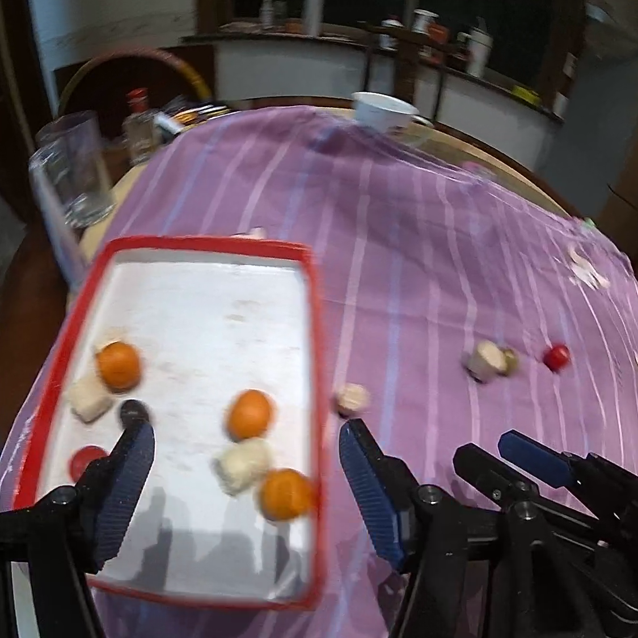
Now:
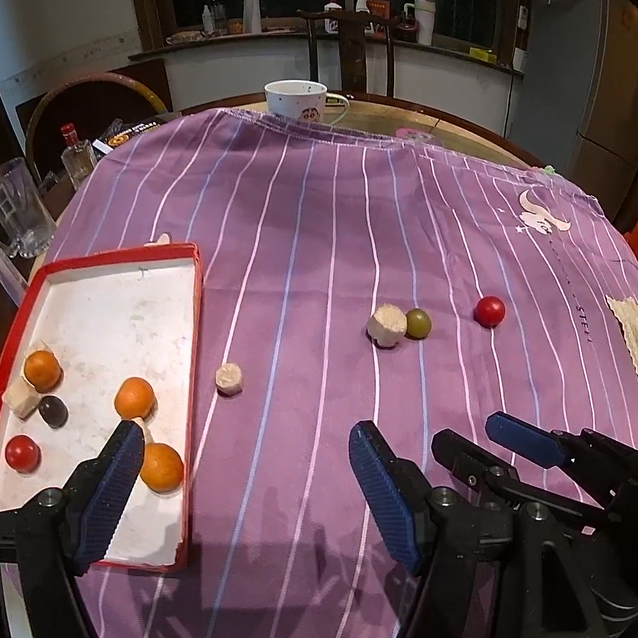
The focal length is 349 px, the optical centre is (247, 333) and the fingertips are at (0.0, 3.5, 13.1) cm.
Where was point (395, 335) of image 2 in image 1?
[494, 371]
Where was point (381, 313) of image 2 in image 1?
[486, 350]
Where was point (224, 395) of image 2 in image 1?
[343, 417]
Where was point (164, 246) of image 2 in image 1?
[266, 242]
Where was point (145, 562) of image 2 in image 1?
[267, 599]
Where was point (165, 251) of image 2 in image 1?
[267, 248]
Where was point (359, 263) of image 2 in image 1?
[452, 294]
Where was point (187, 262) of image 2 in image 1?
[293, 264]
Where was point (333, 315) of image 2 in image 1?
[435, 343]
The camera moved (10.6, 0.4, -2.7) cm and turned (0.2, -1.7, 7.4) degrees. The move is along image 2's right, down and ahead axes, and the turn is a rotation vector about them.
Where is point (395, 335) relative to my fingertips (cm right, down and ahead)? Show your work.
In image 1: (494, 371)
Lens distortion: too large to triangulate
Estimated depth ≈ 27.2 cm
Right of the camera ≈ 12.4 cm
Down from the camera ≈ 0.2 cm
From the fingertips = (right, down, depth) - fingertips = (12.4, 0.2, 27.2) - (0.0, 3.5, 13.1) = (12.4, -3.3, 14.1) cm
Between the fingers? no
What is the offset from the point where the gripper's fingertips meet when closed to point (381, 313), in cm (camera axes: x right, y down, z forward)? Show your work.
In image 1: (486, 350)
Lens distortion: too large to triangulate
Estimated depth ≈ 28.1 cm
Right of the camera ≈ 11.4 cm
Down from the camera ≈ -1.6 cm
From the fingertips = (right, down, depth) - fingertips = (11.4, -1.6, 28.1) - (0.0, 3.5, 13.1) = (11.4, -5.1, 15.0) cm
Between the fingers? no
